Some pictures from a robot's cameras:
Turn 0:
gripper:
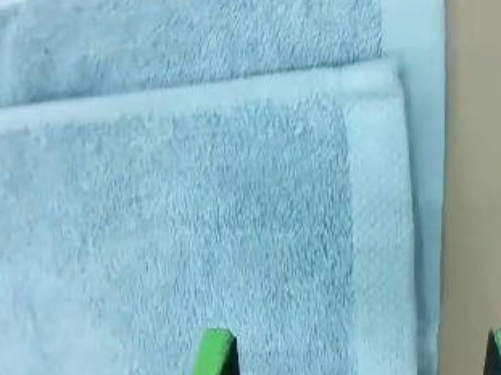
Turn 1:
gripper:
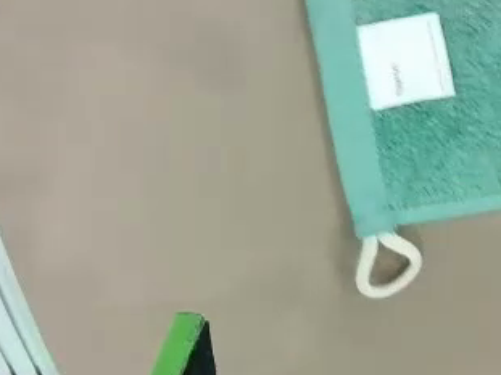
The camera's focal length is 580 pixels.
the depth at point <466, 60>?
208 mm
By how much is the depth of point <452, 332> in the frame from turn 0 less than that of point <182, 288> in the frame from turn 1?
89 mm
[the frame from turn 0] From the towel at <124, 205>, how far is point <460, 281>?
114 mm
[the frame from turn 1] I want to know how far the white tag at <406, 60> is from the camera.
213 mm
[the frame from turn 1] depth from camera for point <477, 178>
223 mm
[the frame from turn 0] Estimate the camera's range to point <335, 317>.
183 mm
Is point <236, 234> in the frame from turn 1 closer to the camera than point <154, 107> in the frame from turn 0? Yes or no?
no
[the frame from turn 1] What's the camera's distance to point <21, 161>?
256 mm
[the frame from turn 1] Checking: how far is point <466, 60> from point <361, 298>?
112 mm
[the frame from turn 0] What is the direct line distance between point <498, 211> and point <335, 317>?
62 mm
